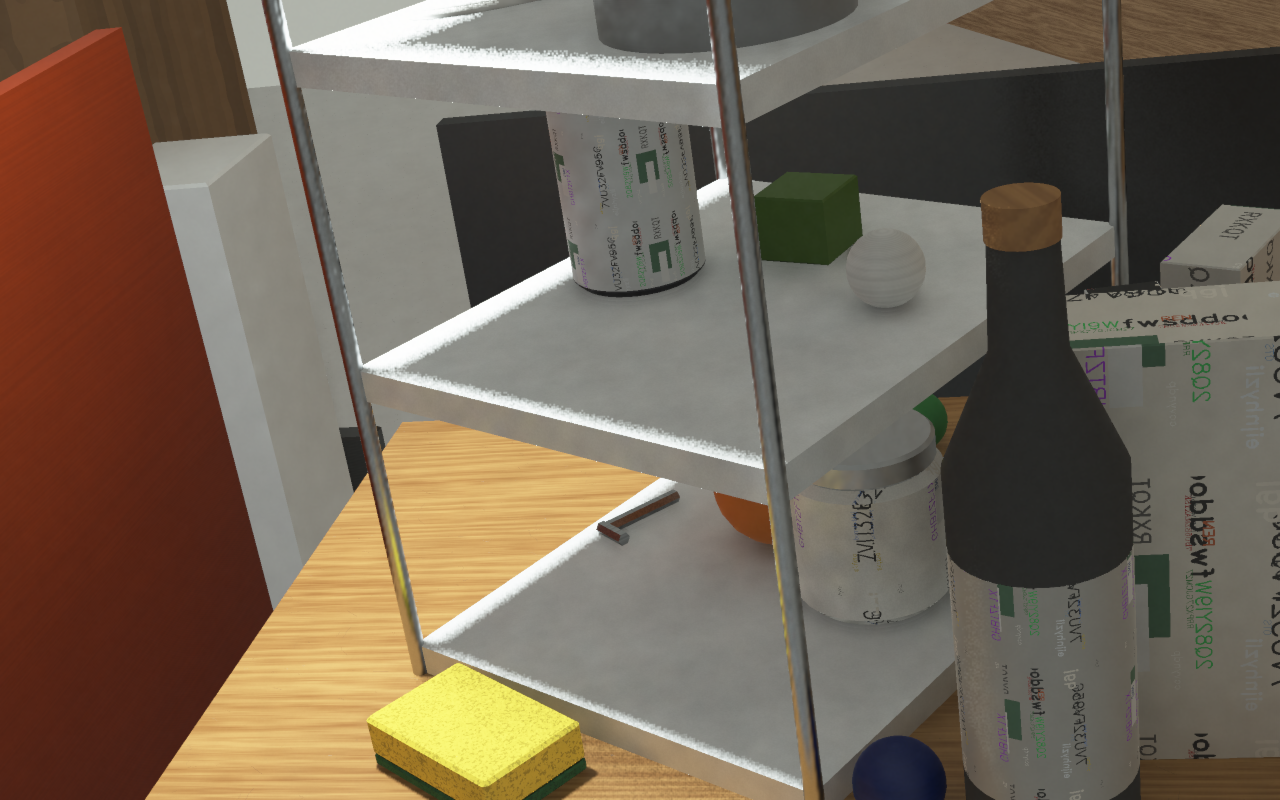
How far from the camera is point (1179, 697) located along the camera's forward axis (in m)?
0.82

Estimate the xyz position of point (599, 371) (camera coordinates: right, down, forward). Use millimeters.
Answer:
(-20, -14, 880)

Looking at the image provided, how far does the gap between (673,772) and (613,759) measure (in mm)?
34

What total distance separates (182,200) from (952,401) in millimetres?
1140

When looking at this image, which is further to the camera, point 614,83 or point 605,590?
point 605,590

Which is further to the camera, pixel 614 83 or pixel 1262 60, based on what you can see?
pixel 1262 60

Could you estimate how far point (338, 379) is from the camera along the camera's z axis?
3459mm

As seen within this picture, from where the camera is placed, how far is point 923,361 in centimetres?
83.8

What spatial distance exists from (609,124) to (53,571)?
18.63 inches

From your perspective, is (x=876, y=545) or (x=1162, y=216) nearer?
(x=876, y=545)

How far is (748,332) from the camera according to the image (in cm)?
72.8

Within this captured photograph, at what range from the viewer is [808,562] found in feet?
3.11

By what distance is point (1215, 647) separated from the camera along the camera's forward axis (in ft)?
2.66

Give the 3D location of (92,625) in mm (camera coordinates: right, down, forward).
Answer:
(-355, 146, 1162)

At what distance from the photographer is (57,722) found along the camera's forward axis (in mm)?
1116

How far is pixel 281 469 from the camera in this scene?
2.20 m

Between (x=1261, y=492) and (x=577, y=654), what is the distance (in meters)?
0.37

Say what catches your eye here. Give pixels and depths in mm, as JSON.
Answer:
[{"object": "ball", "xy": [885, 268], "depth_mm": 878}, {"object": "block", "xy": [808, 217], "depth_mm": 960}]
